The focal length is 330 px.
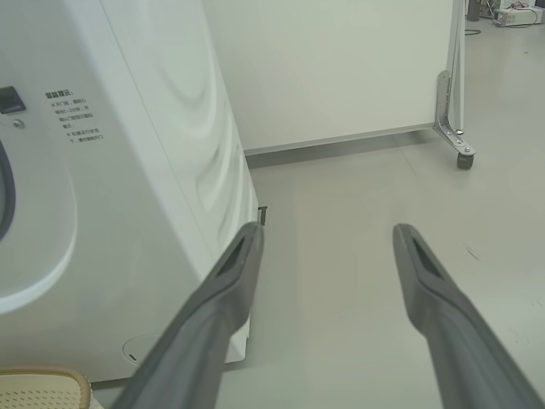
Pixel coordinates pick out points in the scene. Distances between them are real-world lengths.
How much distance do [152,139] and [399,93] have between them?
0.844 m

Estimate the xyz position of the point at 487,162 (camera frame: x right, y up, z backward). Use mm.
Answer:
(642, 125, -914)

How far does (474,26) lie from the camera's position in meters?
2.407

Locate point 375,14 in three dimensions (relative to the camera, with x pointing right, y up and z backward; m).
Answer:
(0.273, 0.508, -0.844)

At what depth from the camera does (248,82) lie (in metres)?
0.936

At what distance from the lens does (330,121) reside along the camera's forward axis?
3.318ft

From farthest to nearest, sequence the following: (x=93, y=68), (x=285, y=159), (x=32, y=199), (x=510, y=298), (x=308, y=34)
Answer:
(x=285, y=159)
(x=308, y=34)
(x=510, y=298)
(x=32, y=199)
(x=93, y=68)

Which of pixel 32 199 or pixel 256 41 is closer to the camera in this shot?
pixel 32 199

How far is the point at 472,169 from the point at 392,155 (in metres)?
0.247

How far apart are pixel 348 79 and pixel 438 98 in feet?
1.006

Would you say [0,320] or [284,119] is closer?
[0,320]

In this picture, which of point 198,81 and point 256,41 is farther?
point 256,41

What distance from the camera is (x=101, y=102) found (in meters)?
0.292

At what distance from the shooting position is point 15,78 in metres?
0.294

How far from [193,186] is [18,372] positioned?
352 mm

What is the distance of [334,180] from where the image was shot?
3.239ft

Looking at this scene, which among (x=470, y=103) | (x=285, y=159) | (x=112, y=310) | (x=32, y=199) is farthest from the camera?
(x=470, y=103)

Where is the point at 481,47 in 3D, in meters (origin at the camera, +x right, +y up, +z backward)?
(1.315, 0.997, -1.913)

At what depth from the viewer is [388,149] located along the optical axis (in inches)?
42.52

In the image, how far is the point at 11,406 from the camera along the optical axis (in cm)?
51.8

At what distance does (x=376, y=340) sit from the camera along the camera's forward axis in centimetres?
55.3

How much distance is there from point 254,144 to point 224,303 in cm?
98.7

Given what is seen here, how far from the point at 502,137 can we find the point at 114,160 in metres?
1.158
